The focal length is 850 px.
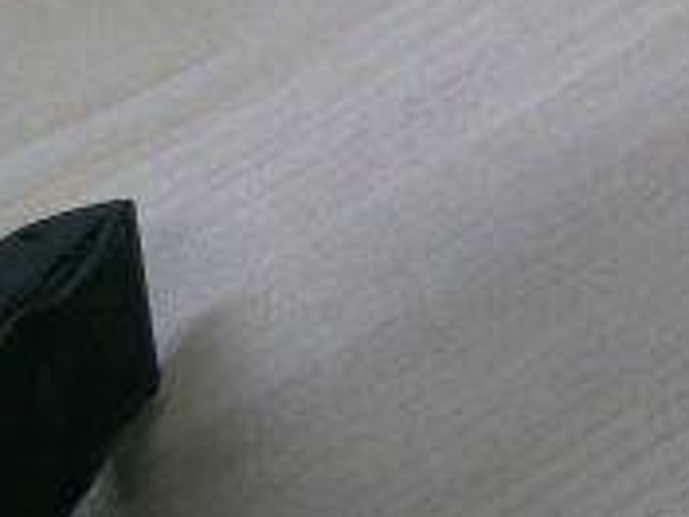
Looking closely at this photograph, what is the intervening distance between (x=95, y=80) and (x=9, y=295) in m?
0.057

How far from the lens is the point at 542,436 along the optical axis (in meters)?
0.096

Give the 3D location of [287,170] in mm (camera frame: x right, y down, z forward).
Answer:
(-7, -12, 114)

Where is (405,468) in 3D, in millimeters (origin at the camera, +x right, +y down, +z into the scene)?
(7, 23, 97)

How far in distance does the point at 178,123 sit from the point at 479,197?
0.139 feet

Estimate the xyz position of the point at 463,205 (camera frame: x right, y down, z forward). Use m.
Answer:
(0.015, -0.007, 0.108)

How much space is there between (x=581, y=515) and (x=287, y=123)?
2.44 inches

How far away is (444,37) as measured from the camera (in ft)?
0.386

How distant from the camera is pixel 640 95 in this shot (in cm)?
11.0

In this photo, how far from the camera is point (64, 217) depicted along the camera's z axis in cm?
8.8

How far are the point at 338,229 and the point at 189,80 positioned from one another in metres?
0.032

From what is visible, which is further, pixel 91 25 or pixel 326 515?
pixel 91 25

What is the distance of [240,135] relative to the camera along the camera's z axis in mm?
117

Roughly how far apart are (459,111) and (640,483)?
0.172 ft

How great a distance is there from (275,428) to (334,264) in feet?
0.068

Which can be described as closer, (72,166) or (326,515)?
(326,515)

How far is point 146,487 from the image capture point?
0.102 metres

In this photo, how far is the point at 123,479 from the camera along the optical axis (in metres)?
0.103

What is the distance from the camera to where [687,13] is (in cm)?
11.3

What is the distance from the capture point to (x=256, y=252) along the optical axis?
0.110m
